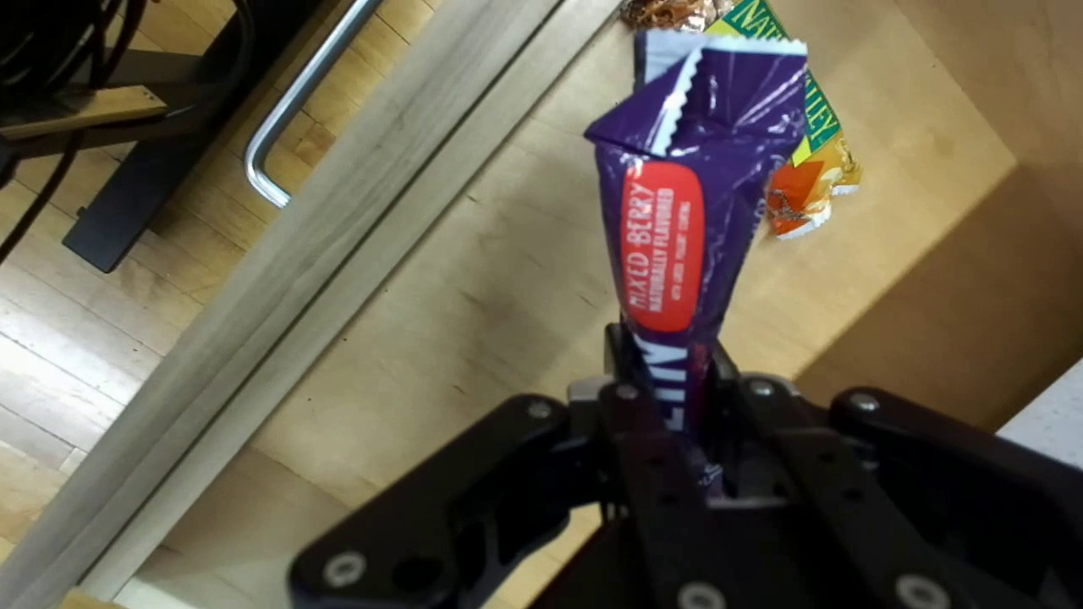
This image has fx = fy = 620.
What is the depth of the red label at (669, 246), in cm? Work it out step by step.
Real size ≈ 1.6 cm
Edge pixels: (621, 246), (702, 246)
Size in the image = 702 - 621 = 81 px
Distance from the camera = focal length · real size / size in the image = 620 · 1.6 / 81 = 12.2 cm
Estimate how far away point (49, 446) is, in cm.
104.1
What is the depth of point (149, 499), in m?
0.198
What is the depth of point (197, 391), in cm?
17.2
